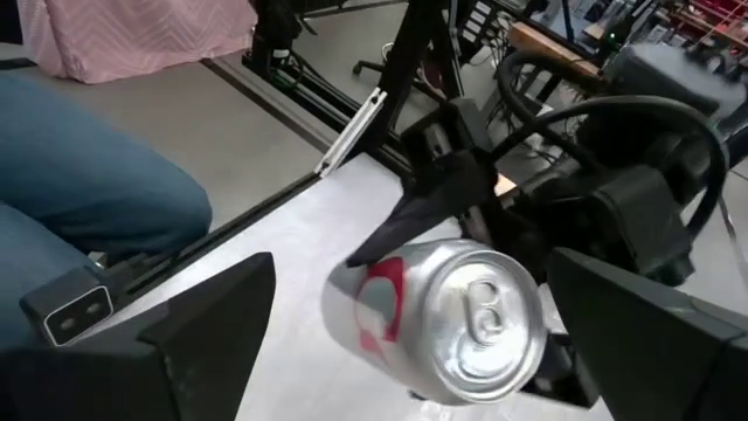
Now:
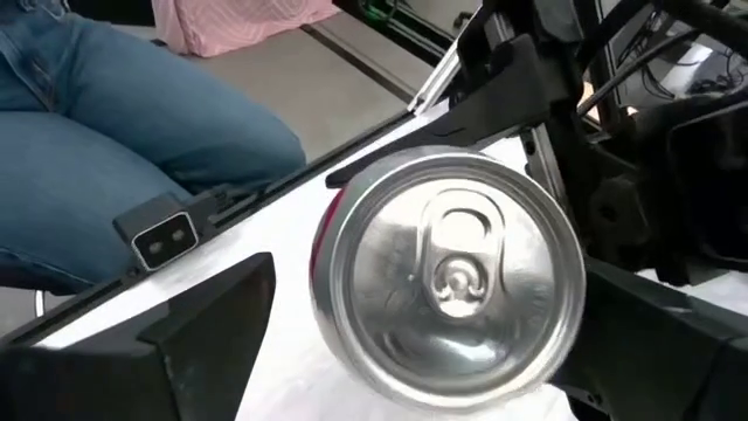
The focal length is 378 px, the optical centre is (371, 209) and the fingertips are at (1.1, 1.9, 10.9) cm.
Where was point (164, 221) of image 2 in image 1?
[81, 297]
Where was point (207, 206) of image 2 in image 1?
[123, 276]
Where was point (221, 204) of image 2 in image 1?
[137, 272]
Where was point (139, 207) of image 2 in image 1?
[50, 284]
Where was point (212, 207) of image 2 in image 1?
[128, 277]
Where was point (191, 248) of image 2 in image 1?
[105, 318]
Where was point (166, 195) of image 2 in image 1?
[81, 270]
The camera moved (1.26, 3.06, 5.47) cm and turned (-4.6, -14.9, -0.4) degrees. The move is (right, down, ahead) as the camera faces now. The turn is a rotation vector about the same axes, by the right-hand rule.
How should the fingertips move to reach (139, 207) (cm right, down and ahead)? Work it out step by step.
In image 1: (50, 284)
Lens distortion: small
Corrected for the turn = (50, 284) rotated by (4.6, 14.9, 0.4) degrees = (193, 242)
Disparity in x = 193 - 139 = 54 px
Pixels from centre = 193 - 371 = -178 px
Depth = (focal length * move right - pixels from centre * move ahead) / disparity = (378 * 1.26 - (-178) * 5.47) / 54 = (476.28 - (-973.66)) / 54 = 1449.94 / 54 = 26.9 cm
Right of the camera ~ -16.7 cm
Down from the camera ~ -0.1 cm
Offset = (right, down, depth) - fingertips = (-16.7, -0.1, 26.9) - (1.1, 1.9, 10.9) = (-17.8, -2.0, 16.0) cm
Between the fingers? no
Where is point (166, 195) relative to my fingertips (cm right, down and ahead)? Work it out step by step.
In image 1: (81, 270)
Lens distortion: small
Corrected for the turn = (81, 270) rotated by (4.6, 14.9, 0.4) degrees = (215, 231)
Disparity in x = 215 - 166 = 49 px
Pixels from centre = 215 - 371 = -156 px
Depth = (focal length * move right - pixels from centre * move ahead) / disparity = (378 * 1.26 - (-156) * 5.47) / 49 = (476.28 - (-853.32)) / 49 = 1329.6 / 49 = 27.1 cm
Right of the camera ~ -14.9 cm
Down from the camera ~ -1.0 cm
Offset = (right, down, depth) - fingertips = (-14.9, -1.0, 27.1) - (1.1, 1.9, 10.9) = (-16.0, -2.9, 16.2) cm
Between the fingers? no
